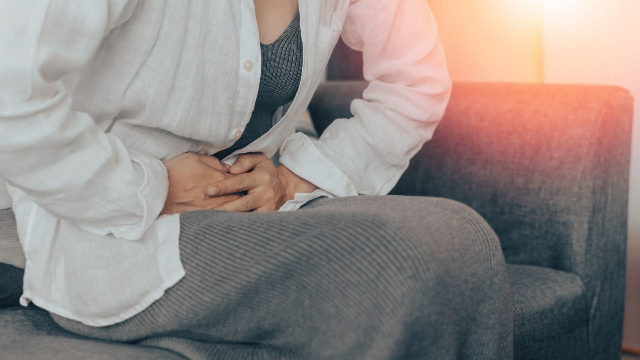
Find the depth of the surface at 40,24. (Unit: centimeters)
84.5 cm
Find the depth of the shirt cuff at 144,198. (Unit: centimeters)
94.1 cm
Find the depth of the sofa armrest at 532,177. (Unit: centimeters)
136.2 cm
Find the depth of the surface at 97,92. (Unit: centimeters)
98.3 cm
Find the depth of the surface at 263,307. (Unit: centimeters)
88.8 cm
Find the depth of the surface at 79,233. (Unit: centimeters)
96.2 cm
